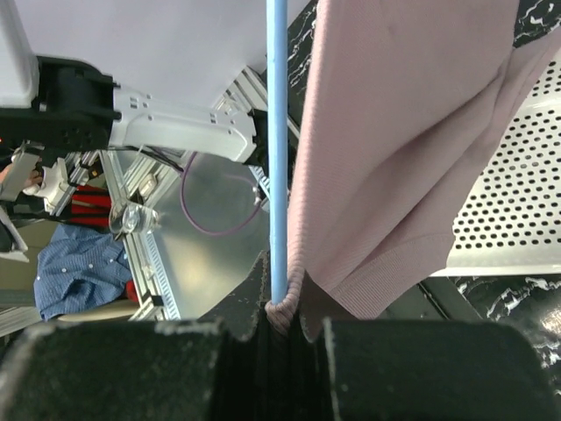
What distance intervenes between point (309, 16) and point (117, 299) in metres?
1.171

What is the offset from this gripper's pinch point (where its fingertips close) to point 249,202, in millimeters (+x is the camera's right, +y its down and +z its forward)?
(-69, -44, 558)

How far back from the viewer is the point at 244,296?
0.095m

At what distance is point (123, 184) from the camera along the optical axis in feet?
3.376

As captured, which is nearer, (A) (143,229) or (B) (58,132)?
(B) (58,132)

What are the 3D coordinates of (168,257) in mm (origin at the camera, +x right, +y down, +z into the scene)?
(-280, 105, 833)

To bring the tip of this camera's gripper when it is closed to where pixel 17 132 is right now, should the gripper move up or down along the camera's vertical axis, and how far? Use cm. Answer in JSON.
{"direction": "up", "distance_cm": 10.4}

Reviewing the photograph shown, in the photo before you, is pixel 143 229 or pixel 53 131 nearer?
pixel 53 131

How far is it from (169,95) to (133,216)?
30.8 cm

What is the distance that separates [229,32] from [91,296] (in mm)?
1052

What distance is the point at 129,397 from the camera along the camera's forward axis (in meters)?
0.030

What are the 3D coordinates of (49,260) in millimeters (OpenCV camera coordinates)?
(-877, 175, 1271)

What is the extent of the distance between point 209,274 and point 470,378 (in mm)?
736

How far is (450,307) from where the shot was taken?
45.1 cm

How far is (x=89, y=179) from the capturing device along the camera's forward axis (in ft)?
4.310

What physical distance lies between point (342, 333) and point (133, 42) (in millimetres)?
756

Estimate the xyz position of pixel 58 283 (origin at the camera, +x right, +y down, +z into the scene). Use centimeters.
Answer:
(-81.7, 25.1, 122.9)

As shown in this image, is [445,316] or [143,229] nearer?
[445,316]

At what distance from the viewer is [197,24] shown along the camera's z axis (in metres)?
0.678

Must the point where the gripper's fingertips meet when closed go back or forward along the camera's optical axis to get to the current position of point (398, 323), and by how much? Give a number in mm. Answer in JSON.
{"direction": "back", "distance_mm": 116}

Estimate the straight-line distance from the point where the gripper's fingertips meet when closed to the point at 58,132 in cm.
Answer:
34.4

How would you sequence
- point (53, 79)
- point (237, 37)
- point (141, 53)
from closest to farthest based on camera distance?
point (53, 79)
point (141, 53)
point (237, 37)

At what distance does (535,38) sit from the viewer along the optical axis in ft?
1.485

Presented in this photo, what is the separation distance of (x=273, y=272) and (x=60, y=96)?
38.1 cm

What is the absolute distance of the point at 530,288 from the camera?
15.92 inches

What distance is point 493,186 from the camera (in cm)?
44.4

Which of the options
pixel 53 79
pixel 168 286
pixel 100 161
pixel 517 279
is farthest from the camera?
pixel 100 161
